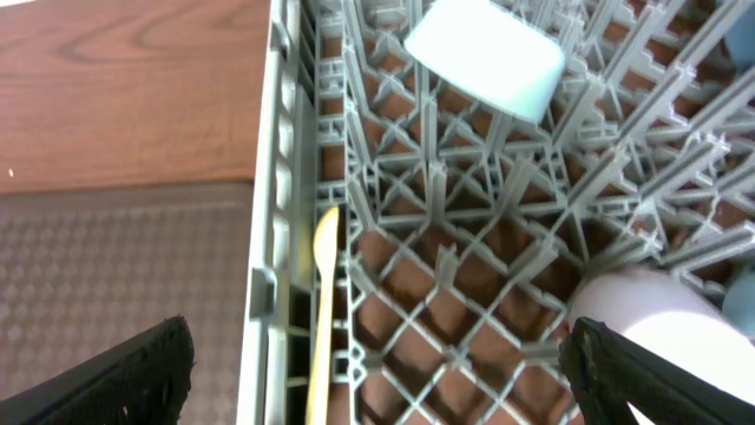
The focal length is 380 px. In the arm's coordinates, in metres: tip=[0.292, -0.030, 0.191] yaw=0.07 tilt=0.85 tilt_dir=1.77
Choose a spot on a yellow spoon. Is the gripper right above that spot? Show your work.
Yellow spoon: at (326, 234)
Where the gripper would land: (412, 368)
Error right in the image ≈ -0.060 m
Error up in the image ≈ 0.091 m
Image right, in the arm's axes = (cos(yaw), sin(yaw)) = (cos(0.07), sin(0.07)) = (0.998, 0.070)
Image up, in the arm's axes = (-sin(yaw), cos(yaw)) = (-0.070, 0.998)
Move = error right × image right + error up × image up = -0.060 × (0.998, 0.070) + 0.091 × (-0.070, 0.998) = (-0.066, 0.087) m
New position = tip + move = (0.292, -0.030) + (-0.066, 0.087) = (0.226, 0.057) m
Length of the move = √((-0.066)² + 0.087²) = 0.109 m
Lined up (within 0.02 m)? 0.109 ≥ 0.02, so no
